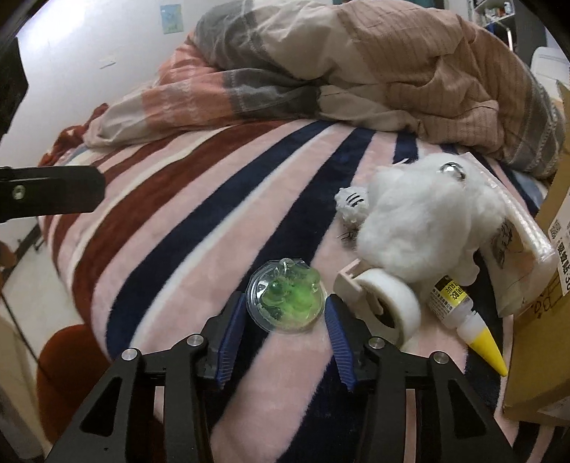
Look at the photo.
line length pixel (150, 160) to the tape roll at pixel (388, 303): 327 mm
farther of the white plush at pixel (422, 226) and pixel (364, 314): pixel (364, 314)
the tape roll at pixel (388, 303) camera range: 81 mm
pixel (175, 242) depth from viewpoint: 152 mm
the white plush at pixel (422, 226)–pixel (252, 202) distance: 132 mm
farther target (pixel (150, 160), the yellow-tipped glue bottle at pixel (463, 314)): pixel (150, 160)
